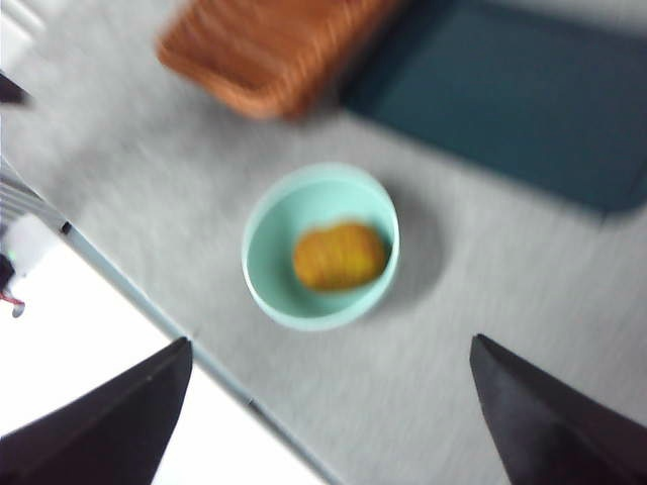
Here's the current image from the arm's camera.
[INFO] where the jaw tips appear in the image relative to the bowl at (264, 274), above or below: below
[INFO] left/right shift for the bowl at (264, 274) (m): left: 0.052
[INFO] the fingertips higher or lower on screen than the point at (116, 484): higher
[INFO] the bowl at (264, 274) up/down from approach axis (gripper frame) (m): down: 0.078
